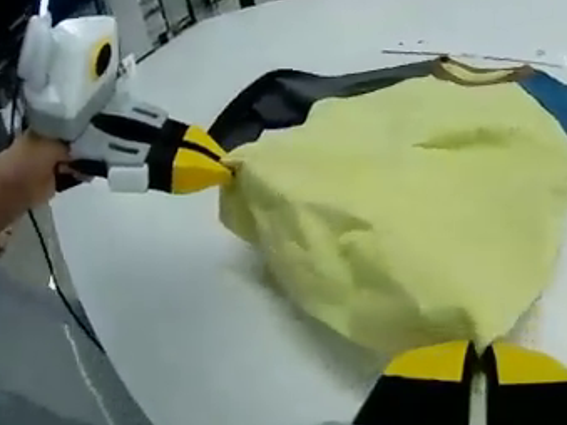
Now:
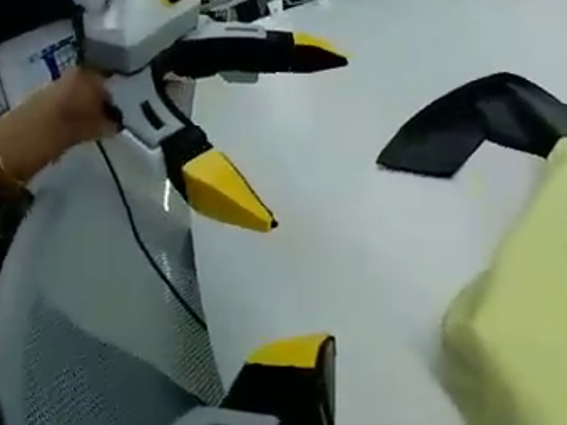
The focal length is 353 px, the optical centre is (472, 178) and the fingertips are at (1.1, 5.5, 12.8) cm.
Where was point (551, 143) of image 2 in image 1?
[308, 109]
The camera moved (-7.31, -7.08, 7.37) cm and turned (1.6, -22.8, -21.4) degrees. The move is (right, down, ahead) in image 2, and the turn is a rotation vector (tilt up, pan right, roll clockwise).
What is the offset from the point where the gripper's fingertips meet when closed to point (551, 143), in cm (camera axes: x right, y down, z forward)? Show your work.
Same point in image 1: (308, 109)
Lens distortion: too large to triangulate
Depth by eye ≈ 36.1 cm
Right of the camera ≈ 8.2 cm
Down from the camera ≈ -3.7 cm
From the fingertips = (right, down, depth) - fingertips = (8.2, -3.7, 36.1) - (1.1, 5.5, 12.8) = (7.1, -9.2, 23.3) cm
Would closing now pinch that exact spot? no
